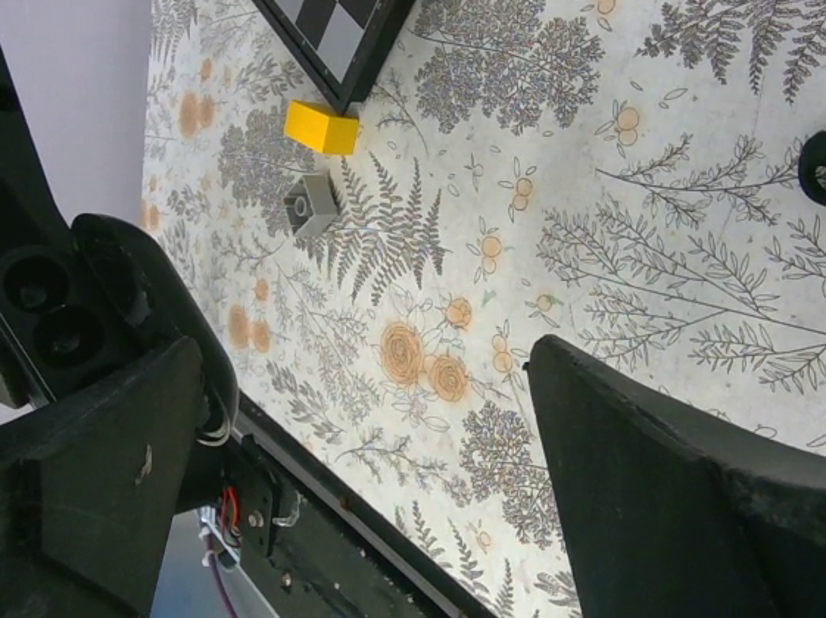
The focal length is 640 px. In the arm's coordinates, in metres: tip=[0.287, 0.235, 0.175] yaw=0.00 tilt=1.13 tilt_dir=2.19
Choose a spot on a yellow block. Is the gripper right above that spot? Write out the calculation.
Yellow block: at (323, 131)
Where the gripper would land: (702, 302)
Gap right in the picture ≈ -0.225 m
Gap up in the picture ≈ 0.096 m
Picture right, in the arm's axes = (cos(yaw), sin(yaw)) = (cos(0.00), sin(0.00)) = (1.000, 0.000)
Picture up, in the arm's axes = (-sin(yaw), cos(yaw)) = (0.000, 1.000)
Move = gap right · picture right + gap up · picture up = -0.225 · (1.000, 0.000) + 0.096 · (0.000, 1.000) = (-0.225, 0.096) m
Target = tip + move = (0.287, 0.235) + (-0.225, 0.096) = (0.062, 0.331) m
Distance to move = √((-0.225)² + 0.096²) = 0.245 m
Lined up (within 0.02 m)? 0.245 ≥ 0.02, so no
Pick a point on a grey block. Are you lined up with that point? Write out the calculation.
Grey block: at (309, 197)
Where the gripper would land: (702, 302)
Gap right in the picture ≈ -0.246 m
Gap up in the picture ≈ 0.055 m
Picture right, in the arm's axes = (cos(yaw), sin(yaw)) = (cos(0.00), sin(0.00)) = (1.000, 0.000)
Picture up, in the arm's axes = (-sin(yaw), cos(yaw)) = (0.000, 1.000)
Move = gap right · picture right + gap up · picture up = -0.246 · (1.000, 0.000) + 0.055 · (0.000, 1.000) = (-0.246, 0.055) m
Target = tip + move = (0.287, 0.235) + (-0.246, 0.055) = (0.041, 0.290) m
Distance to move = √((-0.246)² + 0.055²) = 0.252 m
Lined up (within 0.02 m)? 0.252 ≥ 0.02, so no
